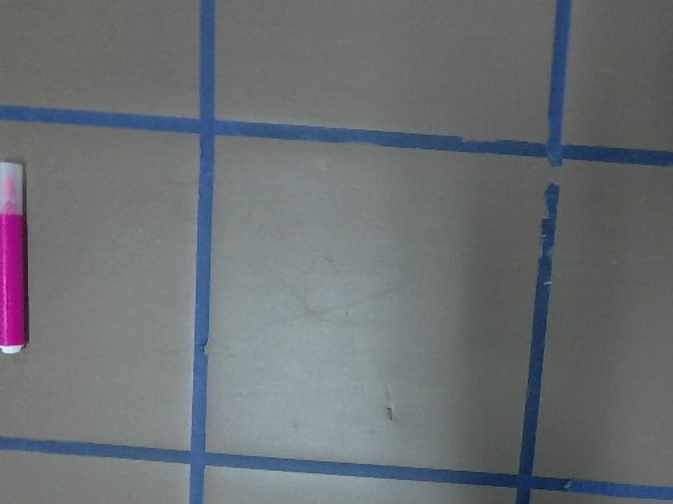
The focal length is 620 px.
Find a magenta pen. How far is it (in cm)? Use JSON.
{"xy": [8, 172], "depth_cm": 42.3}
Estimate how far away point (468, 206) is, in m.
0.43
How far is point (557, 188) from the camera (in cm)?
43.0
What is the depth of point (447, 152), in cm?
42.7
